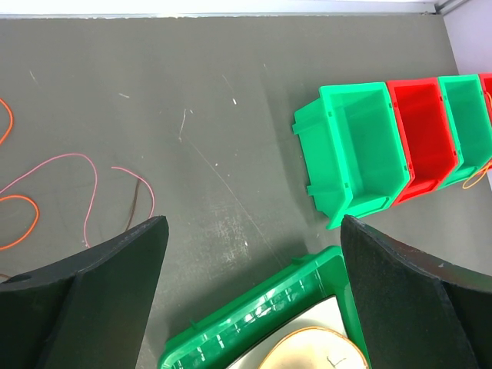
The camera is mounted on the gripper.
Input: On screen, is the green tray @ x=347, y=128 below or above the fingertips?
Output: The green tray @ x=347, y=128 appears above the fingertips in the photo.
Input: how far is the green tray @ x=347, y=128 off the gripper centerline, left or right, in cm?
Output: 15.2 centimetres to the right or so.
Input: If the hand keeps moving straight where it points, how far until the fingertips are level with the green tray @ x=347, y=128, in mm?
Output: Something like 295 millimetres.
